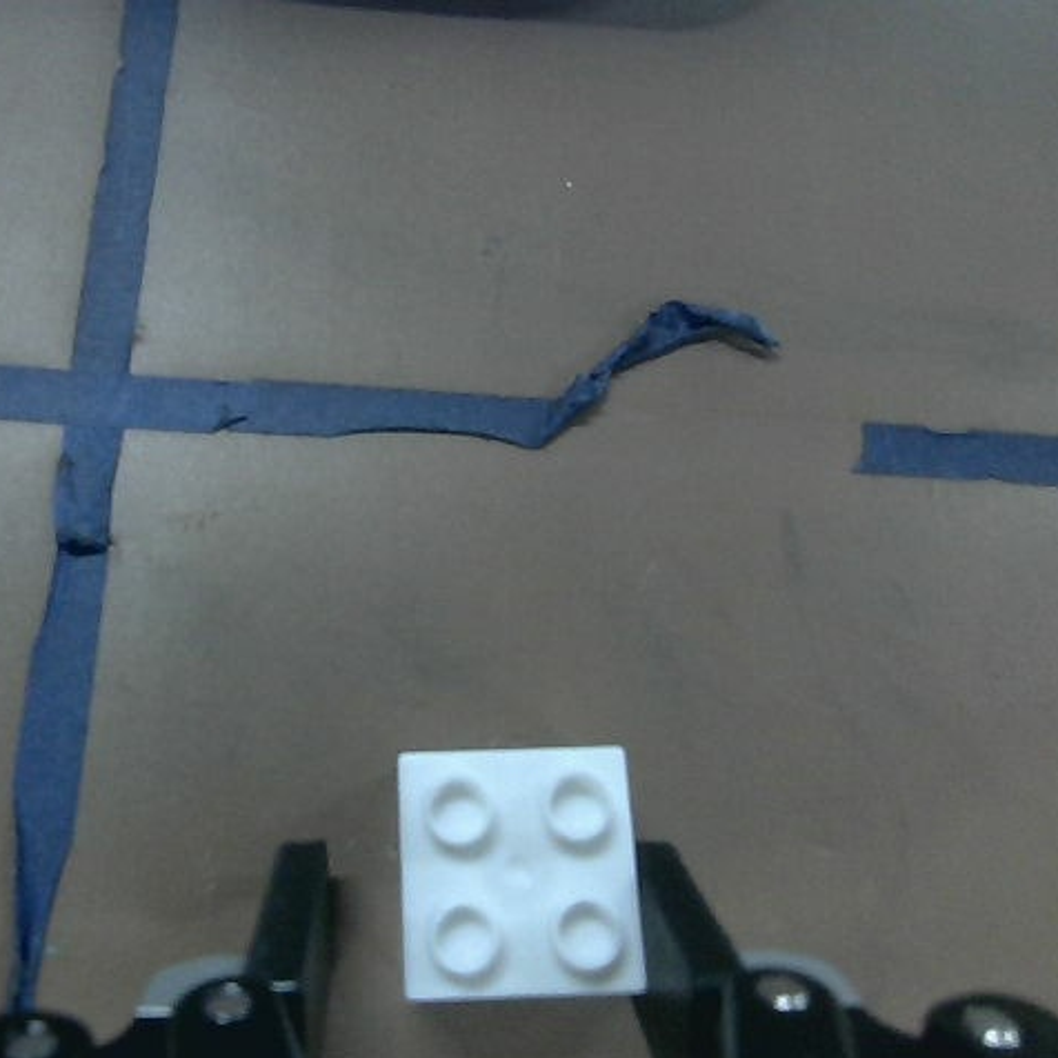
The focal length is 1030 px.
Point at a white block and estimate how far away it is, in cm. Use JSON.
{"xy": [518, 834], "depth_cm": 14.3}
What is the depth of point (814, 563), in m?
0.181
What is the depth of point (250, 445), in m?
0.178
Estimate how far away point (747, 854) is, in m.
0.164
